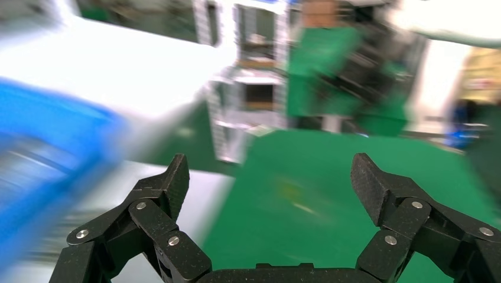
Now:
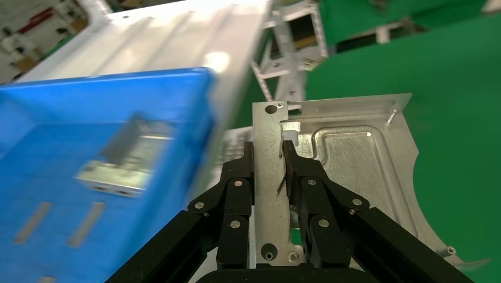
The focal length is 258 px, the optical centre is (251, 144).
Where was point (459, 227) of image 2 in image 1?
out of view
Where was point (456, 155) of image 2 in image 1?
[340, 252]
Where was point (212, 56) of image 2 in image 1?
[139, 105]
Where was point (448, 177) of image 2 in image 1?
hidden
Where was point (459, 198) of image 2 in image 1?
out of view
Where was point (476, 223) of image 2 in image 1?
out of view
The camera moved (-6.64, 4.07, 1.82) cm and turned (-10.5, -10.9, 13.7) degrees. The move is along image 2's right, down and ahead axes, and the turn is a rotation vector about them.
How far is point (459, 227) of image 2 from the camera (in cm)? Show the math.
In image 1: out of view, so can't triangulate
Estimated depth ≈ 36.9 cm
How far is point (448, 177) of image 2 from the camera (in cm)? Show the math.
In image 1: hidden, so can't triangulate
Estimated depth ≈ 42.3 cm
